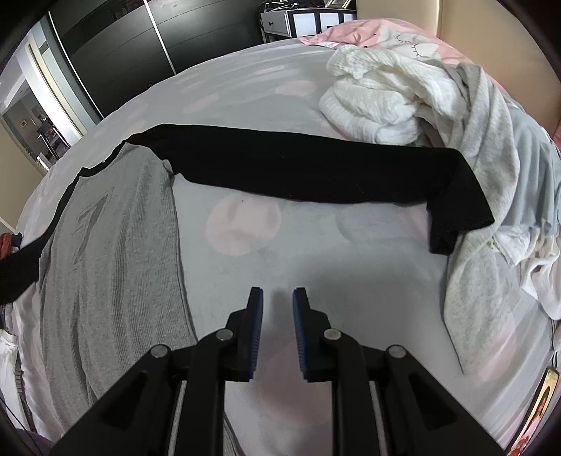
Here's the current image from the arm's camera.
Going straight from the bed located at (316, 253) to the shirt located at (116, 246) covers 243 mm.
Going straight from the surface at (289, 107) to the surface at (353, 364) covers 332 mm.
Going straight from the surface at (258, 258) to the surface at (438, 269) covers 163 mm.
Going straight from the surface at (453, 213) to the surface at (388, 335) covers 112 mm.
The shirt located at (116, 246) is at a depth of 222 mm.
